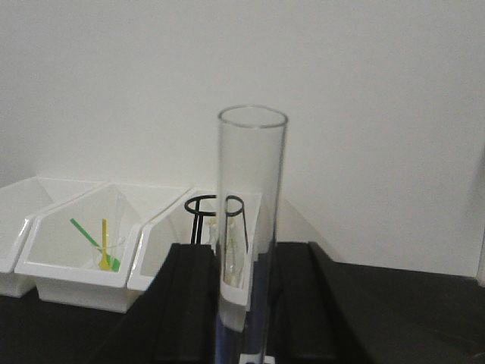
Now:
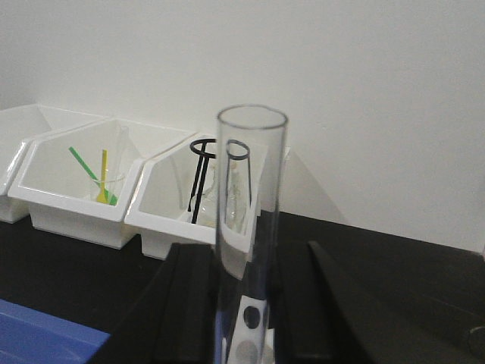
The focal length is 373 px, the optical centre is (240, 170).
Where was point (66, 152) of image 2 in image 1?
[67, 223]
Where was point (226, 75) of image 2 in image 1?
[212, 133]
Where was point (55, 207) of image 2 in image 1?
[61, 279]
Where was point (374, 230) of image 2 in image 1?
[370, 265]
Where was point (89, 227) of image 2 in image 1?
[94, 295]
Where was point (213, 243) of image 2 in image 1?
hidden
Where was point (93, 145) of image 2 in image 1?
[93, 212]
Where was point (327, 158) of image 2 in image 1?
[316, 201]
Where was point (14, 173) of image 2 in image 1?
[20, 249]
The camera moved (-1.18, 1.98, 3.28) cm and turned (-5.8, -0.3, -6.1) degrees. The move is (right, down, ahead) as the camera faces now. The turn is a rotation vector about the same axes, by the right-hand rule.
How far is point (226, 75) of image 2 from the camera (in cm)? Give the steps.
Same point in image 1: (212, 133)
Lens distortion: small
Corrected for the turn = (212, 133) rotated by (5.8, 0.3, 6.1) degrees = (220, 92)
Parallax in y = 92 − 75 = 17 px
Pixels from centre = 92 − 170 = -78 px
Depth = (focal length × move down − pixels from centre × move ahead) / parallax = (373 × 1.98 − (-78) × 3.28) / 17 = (738.54 − (-255.84)) / 17 = 994.38 / 17 = 58.5 cm
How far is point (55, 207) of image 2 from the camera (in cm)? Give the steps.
Same point in image 1: (61, 279)
Lens distortion: small
Corrected for the turn = (61, 279) rotated by (5.8, 0.3, 6.1) degrees = (59, 220)
Parallax in y = 220 − 207 = 13 px
Pixels from centre = 220 − 170 = 50 px
Depth = (focal length × move down − pixels from centre × move ahead) / parallax = (373 × 1.98 − 50 × 3.28) / 13 = (738.54 − 164) / 13 = 574.54 / 13 = 44.2 cm
